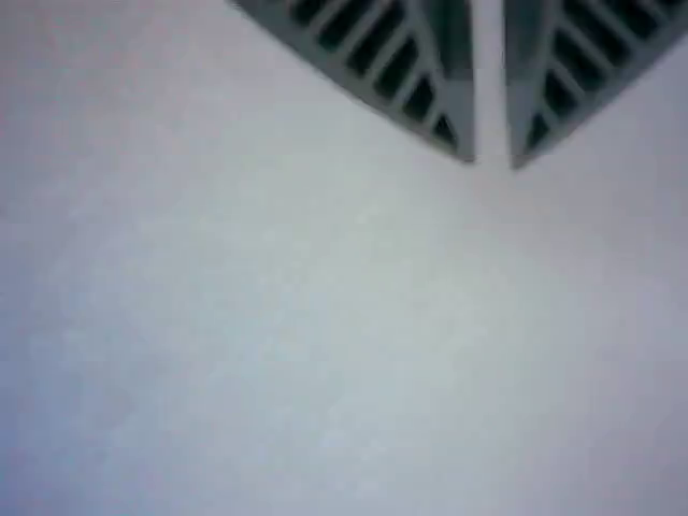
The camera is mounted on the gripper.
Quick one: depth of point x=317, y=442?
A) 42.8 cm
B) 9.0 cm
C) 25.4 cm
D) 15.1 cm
D
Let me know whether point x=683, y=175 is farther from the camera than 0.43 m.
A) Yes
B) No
B
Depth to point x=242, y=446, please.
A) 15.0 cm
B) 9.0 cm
A
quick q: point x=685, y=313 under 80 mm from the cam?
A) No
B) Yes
A
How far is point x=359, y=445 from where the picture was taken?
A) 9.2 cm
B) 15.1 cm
B
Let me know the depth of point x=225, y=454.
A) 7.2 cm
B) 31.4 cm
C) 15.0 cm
C
